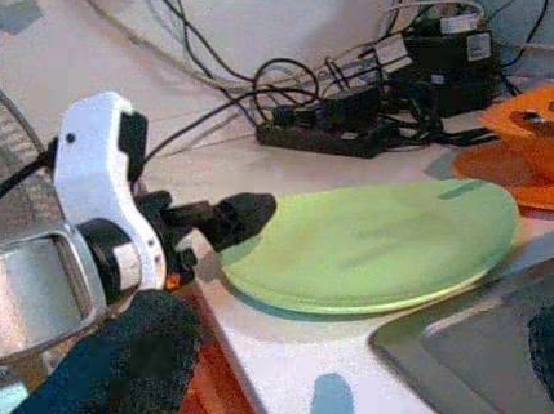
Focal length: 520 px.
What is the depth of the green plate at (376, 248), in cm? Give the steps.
Real size ≈ 20.9 cm
Edge pixels: (222, 263), (513, 236)
Size in pixels = √((513 - 222)² + (263 - 236)²) = 292 px
Depth = focal length · real size / size in pixels = 520 · 20.9 / 292 = 37.2 cm
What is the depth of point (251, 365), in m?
0.290
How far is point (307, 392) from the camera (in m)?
0.260
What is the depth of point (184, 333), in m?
0.095
